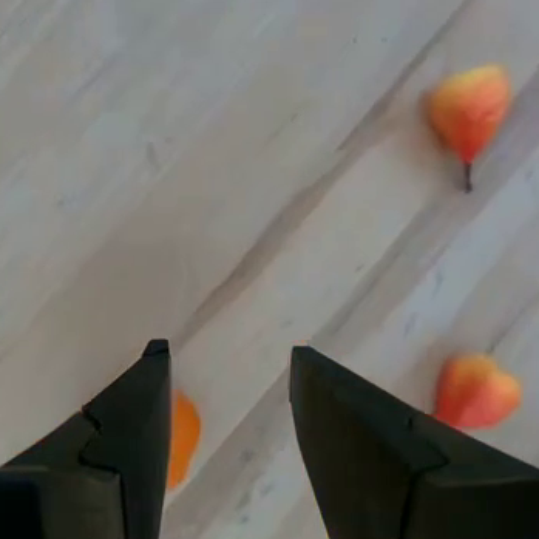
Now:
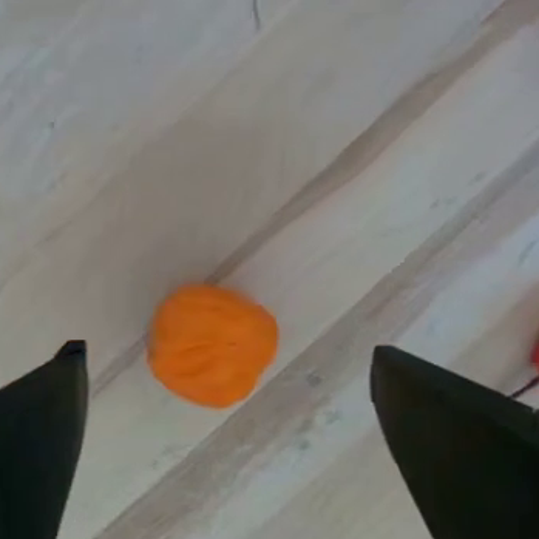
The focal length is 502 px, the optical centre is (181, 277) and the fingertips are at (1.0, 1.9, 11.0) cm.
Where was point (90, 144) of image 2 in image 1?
[26, 278]
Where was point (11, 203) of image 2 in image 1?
out of view
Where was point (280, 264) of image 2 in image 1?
[199, 360]
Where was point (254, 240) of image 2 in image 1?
[174, 342]
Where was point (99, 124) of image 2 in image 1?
[32, 261]
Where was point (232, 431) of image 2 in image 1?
[178, 514]
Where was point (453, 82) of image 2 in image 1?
[320, 198]
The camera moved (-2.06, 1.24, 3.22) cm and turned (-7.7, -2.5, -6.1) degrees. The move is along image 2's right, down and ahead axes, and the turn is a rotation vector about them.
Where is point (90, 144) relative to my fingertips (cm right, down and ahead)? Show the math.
Same point in image 1: (26, 278)
Lens distortion: small
Without the rotation = (26, 278) rotated by (7.7, 2.5, 6.1) degrees = (52, 195)
Parallax in y = 195 - 144 = 51 px
Pixels from centre = 195 - 277 = -82 px
Depth = (focal length × move down - pixels from centre × move ahead) / parallax = (502 × 1.24 - (-82) × 3.22) / 51 = (622.48 - (-264.04)) / 51 = 886.52 / 51 = 17.4 cm
Right of the camera = (x - centre x) × depth / focal length = (90 - 181) × 17.4 / 502 = -3.2 cm
Down from the camera = (y - centre y) × depth / focal length = (144 - 277) × 17.4 / 502 = -4.6 cm
Offset = (right, down, depth) - fingertips = (-3.2, -4.6, 17.4) - (1.0, 1.9, 11.0) = (-4.2, -6.5, 6.4) cm
Between the fingers? no
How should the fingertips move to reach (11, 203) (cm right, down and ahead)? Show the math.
Same point in image 1: out of view, so can't triangulate
Depth by eye ≈ 16.6 cm
Right of the camera = (x - centre x) × depth / focal length = (11 - 181) × 16.6 / 502 = -5.6 cm
Down from the camera = (y - centre y) × depth / focal length = (203 - 277) × 16.6 / 502 = -2.4 cm
Offset = (right, down, depth) - fingertips = (-5.6, -2.4, 16.6) - (1.0, 1.9, 11.0) = (-6.6, -4.3, 5.6) cm
Between the fingers? no
